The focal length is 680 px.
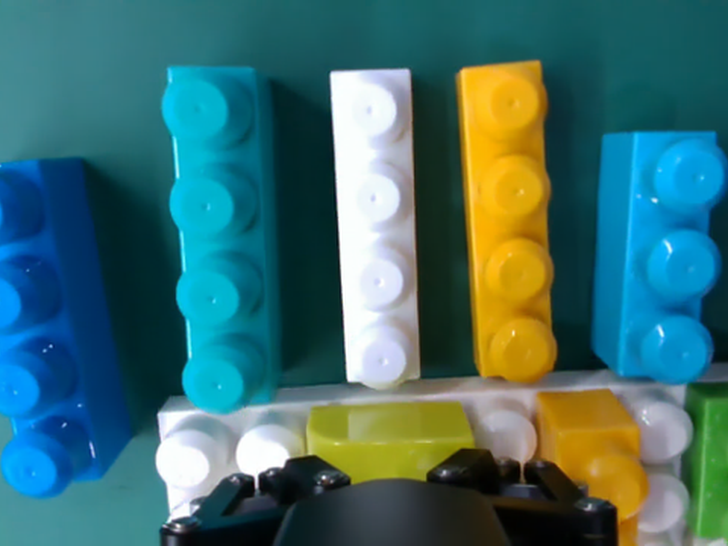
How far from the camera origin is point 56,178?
0.27m

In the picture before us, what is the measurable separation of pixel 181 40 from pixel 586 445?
0.23 meters

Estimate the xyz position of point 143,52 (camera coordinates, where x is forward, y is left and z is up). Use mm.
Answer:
(290, 91, 91)

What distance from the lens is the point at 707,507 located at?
27.0 centimetres

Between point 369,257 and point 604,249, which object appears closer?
point 369,257

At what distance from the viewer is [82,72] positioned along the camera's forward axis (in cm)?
29.1

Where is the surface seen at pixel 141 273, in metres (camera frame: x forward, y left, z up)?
(0.305, 0.097, 0.000)

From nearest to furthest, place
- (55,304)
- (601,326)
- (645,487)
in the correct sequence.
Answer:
(645,487)
(55,304)
(601,326)

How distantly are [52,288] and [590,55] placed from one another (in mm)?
232

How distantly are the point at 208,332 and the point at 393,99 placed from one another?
109mm

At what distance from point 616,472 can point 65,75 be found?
0.875ft

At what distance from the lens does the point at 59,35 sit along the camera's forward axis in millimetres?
289

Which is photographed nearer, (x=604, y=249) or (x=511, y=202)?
(x=511, y=202)

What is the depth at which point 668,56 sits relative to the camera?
283mm

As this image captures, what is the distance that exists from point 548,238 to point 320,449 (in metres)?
0.14

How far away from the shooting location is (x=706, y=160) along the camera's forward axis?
234 millimetres

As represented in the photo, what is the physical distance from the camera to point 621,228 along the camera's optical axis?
0.26 meters

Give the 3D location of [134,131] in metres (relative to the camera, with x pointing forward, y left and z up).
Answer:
(0.295, 0.096, 0.060)

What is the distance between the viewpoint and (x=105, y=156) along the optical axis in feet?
0.97

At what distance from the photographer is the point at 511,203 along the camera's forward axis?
256 millimetres

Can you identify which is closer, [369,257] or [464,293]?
[369,257]

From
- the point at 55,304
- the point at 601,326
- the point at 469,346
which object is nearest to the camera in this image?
the point at 55,304
